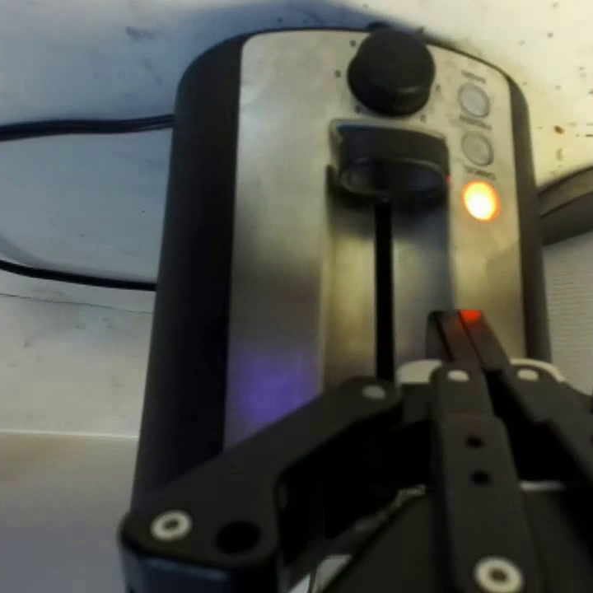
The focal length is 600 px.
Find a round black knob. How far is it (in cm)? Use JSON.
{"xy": [390, 72], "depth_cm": 20.1}
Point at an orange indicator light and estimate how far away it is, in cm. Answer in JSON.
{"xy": [480, 200], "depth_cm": 21.0}
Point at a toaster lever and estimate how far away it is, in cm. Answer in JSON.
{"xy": [393, 161], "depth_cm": 19.2}
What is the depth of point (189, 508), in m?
0.089
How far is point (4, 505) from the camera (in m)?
0.457
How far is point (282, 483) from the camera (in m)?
0.096
